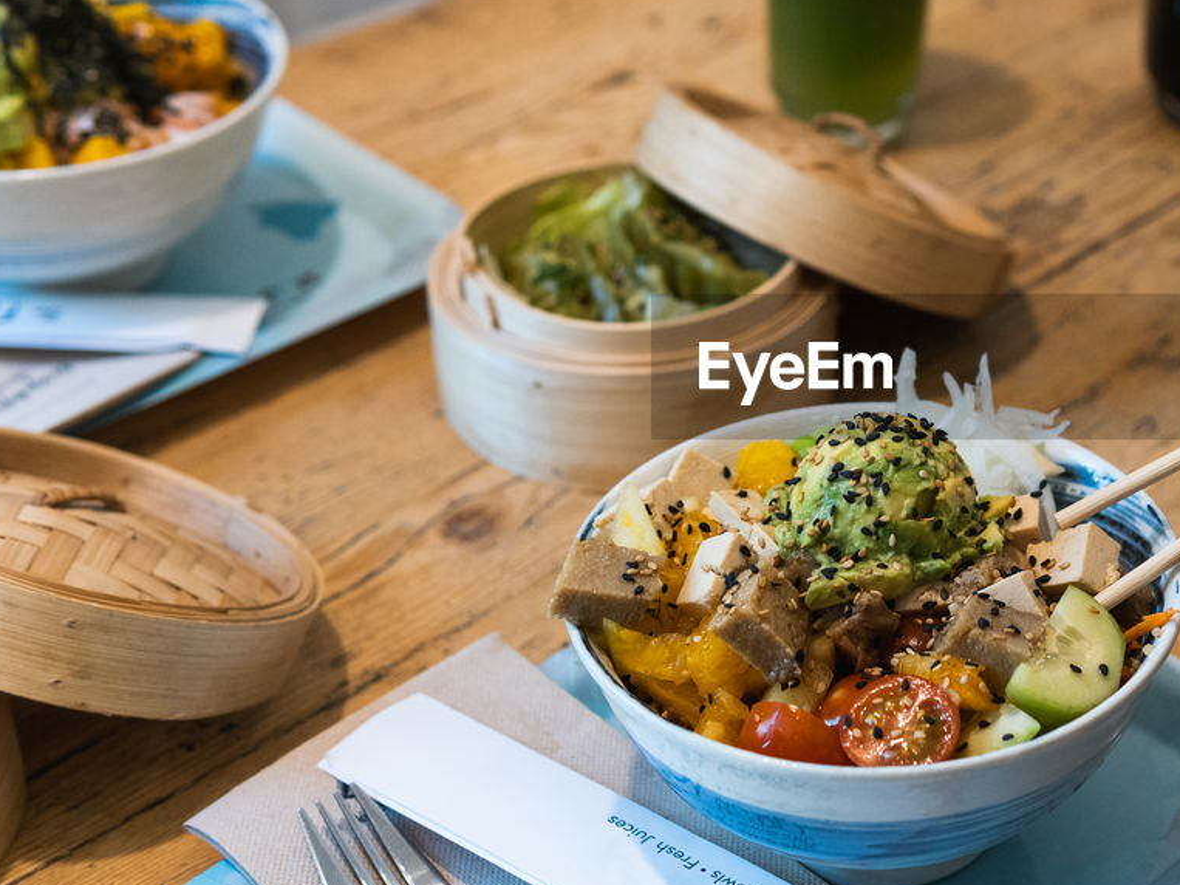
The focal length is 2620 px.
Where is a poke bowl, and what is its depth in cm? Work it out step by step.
Pixel: (890, 797)
Endpoints: (645, 755), (1168, 649)
Apparent span = sqrt((1168 - 645)^2 + (755 - 649)^2) = 534 px
Physical span ≈ 12.6 cm
Depth = focal length * physical span / apparent span = 2620 * 12.6 / 534 = 61.8 cm
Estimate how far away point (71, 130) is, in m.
0.85
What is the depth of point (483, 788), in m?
0.67
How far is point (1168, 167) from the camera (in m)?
1.02
